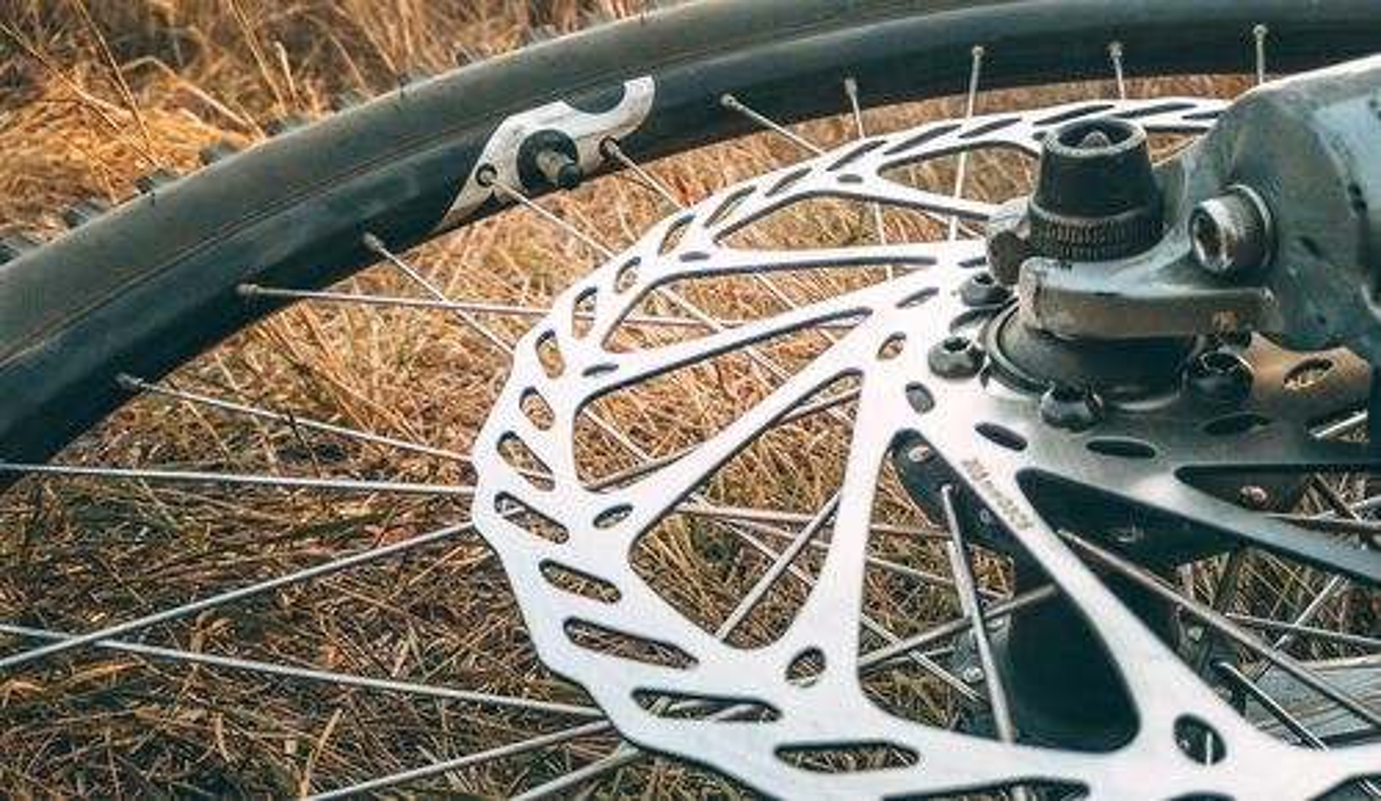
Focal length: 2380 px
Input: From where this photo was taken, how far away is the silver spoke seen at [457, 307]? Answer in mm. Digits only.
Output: 475
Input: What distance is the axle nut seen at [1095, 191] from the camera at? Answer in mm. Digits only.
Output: 365
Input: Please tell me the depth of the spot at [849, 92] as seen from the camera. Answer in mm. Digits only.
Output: 547
